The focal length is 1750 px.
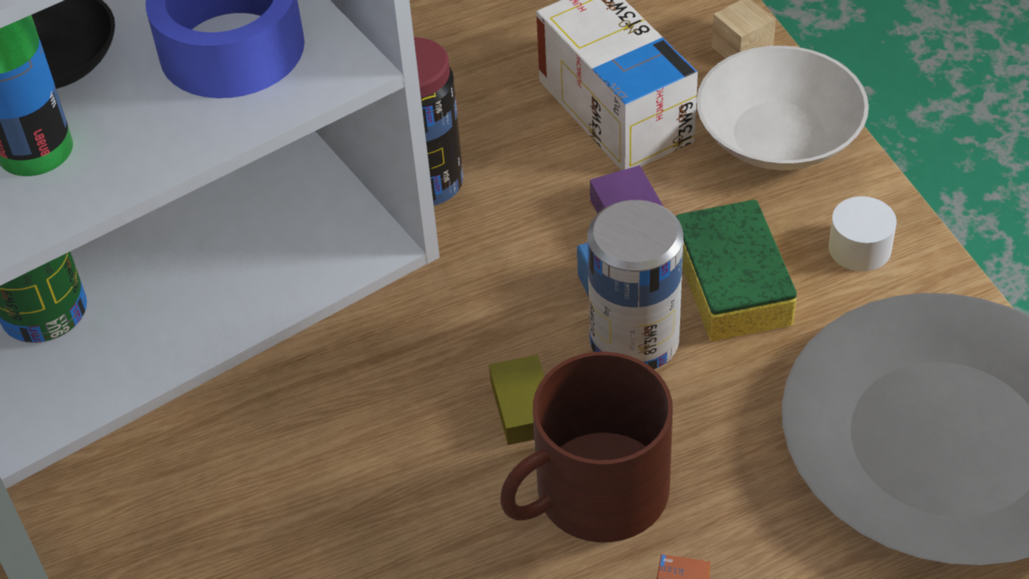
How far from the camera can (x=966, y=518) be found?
1181 mm

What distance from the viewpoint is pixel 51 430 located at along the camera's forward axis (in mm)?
1257

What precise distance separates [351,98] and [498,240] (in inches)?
8.72

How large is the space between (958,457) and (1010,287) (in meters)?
1.336

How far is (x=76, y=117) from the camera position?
1197 millimetres

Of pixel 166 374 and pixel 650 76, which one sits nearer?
pixel 166 374

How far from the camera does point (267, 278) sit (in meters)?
1.343

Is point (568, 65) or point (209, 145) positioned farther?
point (568, 65)

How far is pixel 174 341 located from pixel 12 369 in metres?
0.120

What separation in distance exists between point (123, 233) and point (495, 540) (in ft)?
1.350

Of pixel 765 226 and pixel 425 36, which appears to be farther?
pixel 425 36

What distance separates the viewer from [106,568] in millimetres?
1192

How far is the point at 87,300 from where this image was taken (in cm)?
133.6

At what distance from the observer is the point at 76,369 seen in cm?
129.2

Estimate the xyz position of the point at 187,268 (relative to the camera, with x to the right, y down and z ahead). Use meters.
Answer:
(-0.253, -0.016, 1.353)

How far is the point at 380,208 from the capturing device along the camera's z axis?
138.5cm

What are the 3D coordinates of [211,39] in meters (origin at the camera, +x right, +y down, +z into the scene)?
(-0.203, -0.167, 1.171)
